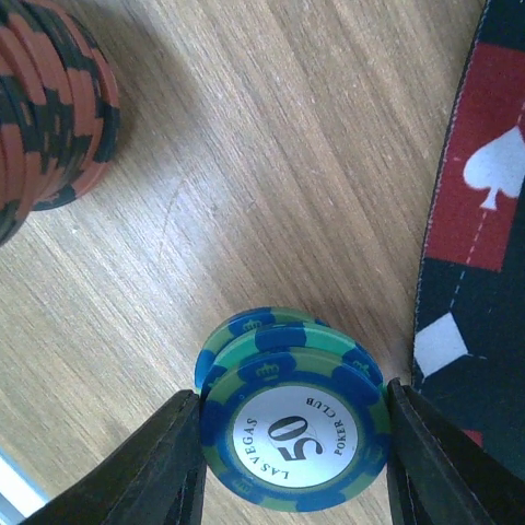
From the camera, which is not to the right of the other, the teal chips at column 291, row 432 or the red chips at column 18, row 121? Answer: the red chips
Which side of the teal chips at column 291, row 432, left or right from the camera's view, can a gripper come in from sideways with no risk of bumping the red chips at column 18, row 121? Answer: right
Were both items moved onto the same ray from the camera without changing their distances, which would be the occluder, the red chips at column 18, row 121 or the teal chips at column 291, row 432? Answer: the red chips
